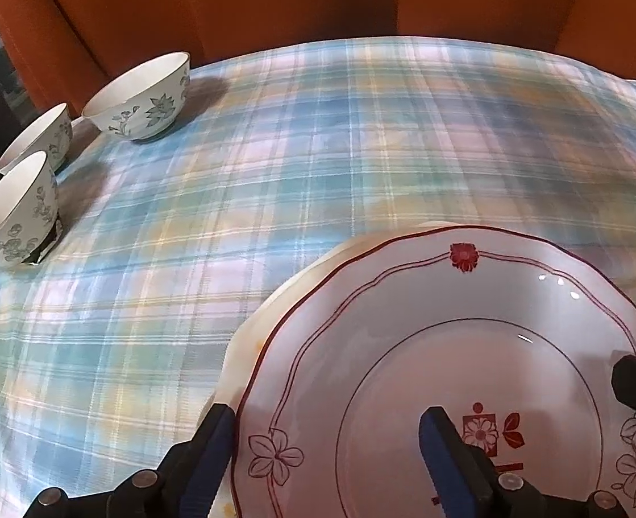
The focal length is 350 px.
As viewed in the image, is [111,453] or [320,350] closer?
[320,350]

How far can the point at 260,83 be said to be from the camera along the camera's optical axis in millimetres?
370

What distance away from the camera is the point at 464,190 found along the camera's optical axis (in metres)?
0.22

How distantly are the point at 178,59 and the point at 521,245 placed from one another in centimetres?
37.1

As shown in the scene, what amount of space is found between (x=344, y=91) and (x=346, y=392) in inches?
11.84

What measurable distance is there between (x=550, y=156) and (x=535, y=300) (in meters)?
0.19

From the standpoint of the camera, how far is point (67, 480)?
5.57 inches

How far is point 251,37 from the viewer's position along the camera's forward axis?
411 mm

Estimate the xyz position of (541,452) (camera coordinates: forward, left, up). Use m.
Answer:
(0.104, -0.092, -0.074)

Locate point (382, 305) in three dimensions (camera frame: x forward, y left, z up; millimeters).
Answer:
(136, -25, -18)

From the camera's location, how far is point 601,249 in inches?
7.13

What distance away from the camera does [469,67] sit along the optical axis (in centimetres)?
34.8

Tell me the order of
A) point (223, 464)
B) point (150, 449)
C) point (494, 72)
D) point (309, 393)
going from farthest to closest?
point (494, 72)
point (150, 449)
point (309, 393)
point (223, 464)

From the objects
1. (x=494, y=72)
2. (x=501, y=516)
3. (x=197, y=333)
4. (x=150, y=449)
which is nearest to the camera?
(x=501, y=516)

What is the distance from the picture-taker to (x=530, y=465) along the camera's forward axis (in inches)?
4.03

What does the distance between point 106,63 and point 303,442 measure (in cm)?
57.4

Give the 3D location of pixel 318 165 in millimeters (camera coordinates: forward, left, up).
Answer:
(258, 0, 71)

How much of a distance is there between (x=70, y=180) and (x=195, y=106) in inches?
6.76

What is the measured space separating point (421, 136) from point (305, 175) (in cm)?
10.2

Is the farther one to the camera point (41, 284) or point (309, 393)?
point (41, 284)

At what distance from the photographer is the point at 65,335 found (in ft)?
0.67

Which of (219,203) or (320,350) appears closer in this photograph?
(320,350)

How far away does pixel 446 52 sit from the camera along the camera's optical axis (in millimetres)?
361
